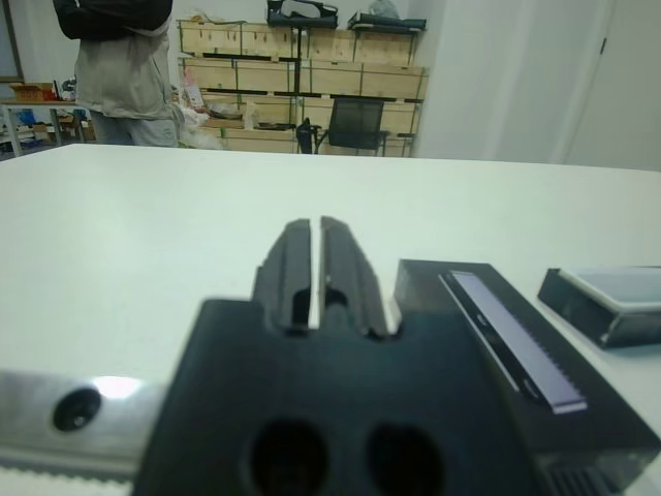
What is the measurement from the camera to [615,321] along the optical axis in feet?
0.421

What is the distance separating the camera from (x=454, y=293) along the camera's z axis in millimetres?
128
